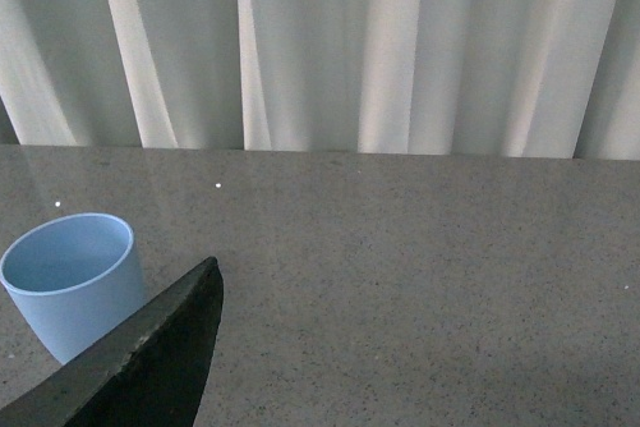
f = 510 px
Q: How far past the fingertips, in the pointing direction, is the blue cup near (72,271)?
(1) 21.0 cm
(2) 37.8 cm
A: 1
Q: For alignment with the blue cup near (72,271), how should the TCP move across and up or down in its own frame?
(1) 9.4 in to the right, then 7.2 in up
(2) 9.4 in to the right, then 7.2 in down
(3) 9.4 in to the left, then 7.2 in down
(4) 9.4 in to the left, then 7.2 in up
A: 3
